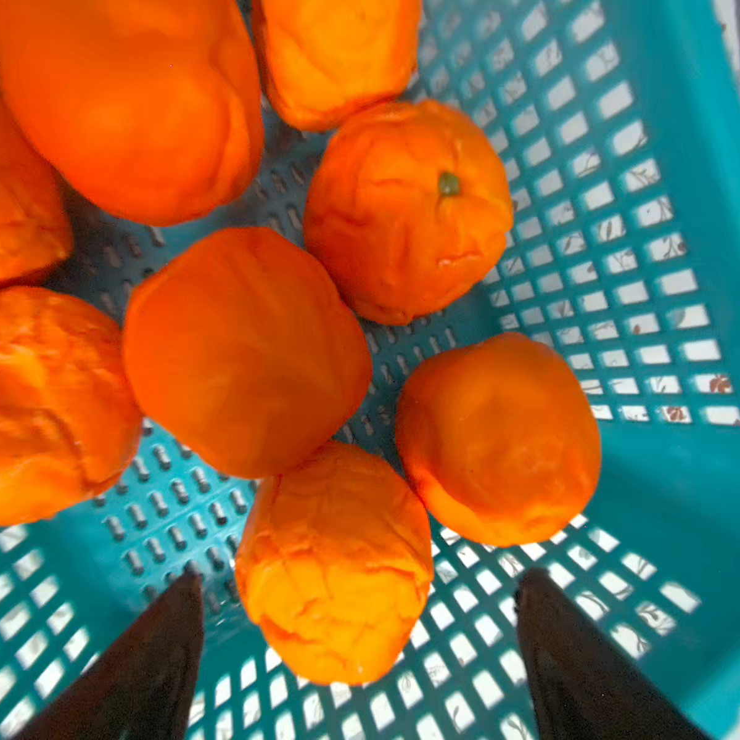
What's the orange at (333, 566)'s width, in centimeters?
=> 6 cm
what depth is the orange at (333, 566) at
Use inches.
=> 5 in
